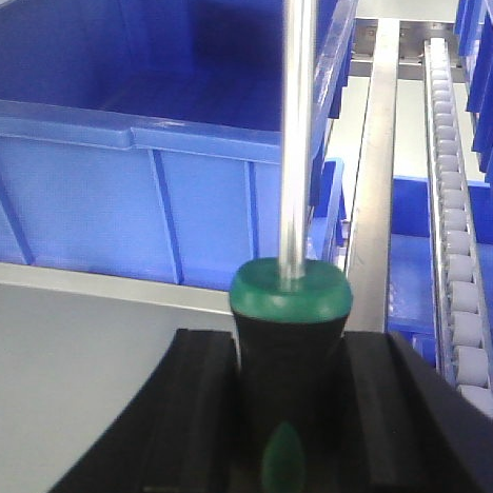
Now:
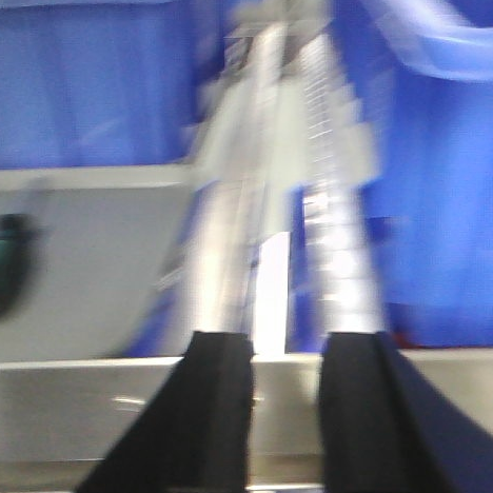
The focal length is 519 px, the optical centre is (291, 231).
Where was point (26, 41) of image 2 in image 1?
[136, 185]
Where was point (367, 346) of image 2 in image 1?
on the gripper
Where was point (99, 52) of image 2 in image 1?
[213, 204]
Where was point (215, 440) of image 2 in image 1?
on the gripper
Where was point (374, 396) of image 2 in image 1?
on the gripper
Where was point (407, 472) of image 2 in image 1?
on the gripper
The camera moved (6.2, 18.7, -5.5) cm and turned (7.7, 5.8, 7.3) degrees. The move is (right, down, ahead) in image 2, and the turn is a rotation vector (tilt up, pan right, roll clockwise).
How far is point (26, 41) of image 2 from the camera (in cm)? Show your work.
In image 1: (136, 185)
Lens distortion: small
With the camera's turn undone = (136, 185) rotated by (-7.7, -5.8, -7.3) degrees = (77, 279)
Parallax in y = 279 - 41 = 238 px
Pixels from centre = 279 - 231 = 48 px
Depth = (focal length · move down - pixels from centre · move ahead) / parallax = (519 · 18.7 - 48 · (-5.5)) / 238 = (9705.3 - (-264)) / 238 = 9969.3 / 238 = 41.9 cm
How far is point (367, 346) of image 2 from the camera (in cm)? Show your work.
In image 1: it moves with the camera, so can't triangulate
Depth by eye ≈ 10.3 cm
